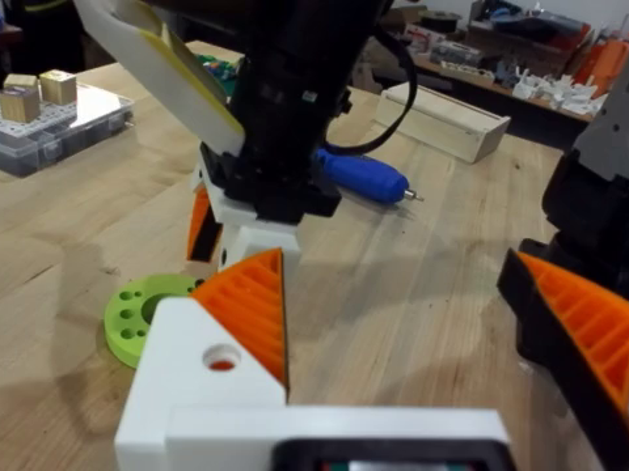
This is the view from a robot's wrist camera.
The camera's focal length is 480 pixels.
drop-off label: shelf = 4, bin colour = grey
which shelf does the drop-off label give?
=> The label says shelf 4.
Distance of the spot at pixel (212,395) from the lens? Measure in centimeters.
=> 9.4 centimeters.
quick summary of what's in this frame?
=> A wrist-camera view of robot grippers with orange ribbed finger pads over a wooden workbench, with a green ring, a blue tool and some boxes around.
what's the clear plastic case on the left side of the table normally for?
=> Storing small parts
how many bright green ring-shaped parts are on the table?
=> Just one
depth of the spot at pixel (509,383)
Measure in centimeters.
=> 39.1 centimeters.
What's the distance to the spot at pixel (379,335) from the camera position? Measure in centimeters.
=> 40.5 centimeters.
